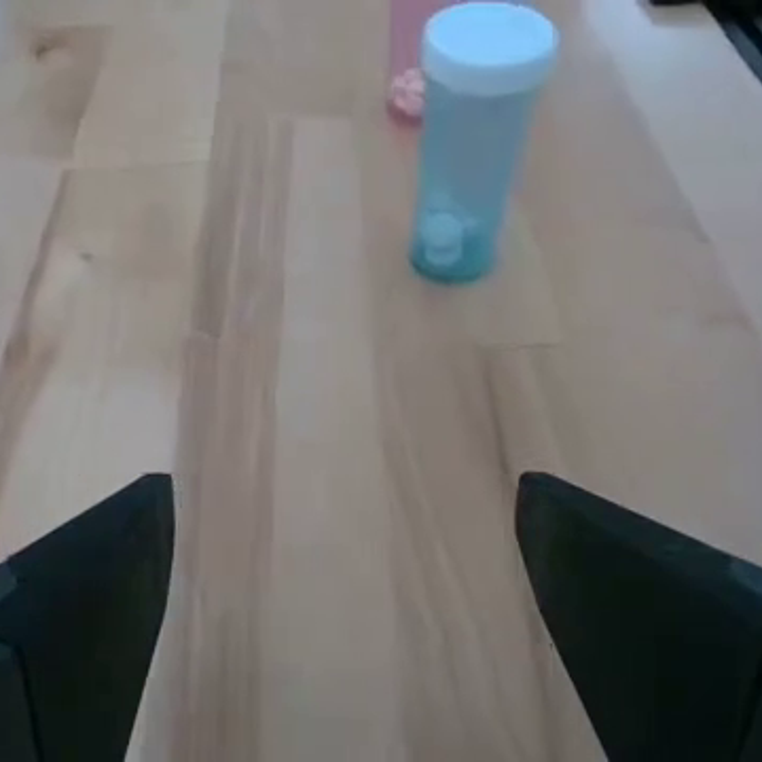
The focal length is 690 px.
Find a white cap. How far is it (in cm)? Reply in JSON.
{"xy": [490, 41], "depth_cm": 13.6}
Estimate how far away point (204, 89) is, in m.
0.24
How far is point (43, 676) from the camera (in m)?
0.06
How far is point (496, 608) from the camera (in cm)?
13.0
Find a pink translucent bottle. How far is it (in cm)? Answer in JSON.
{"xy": [405, 39], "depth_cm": 25.8}
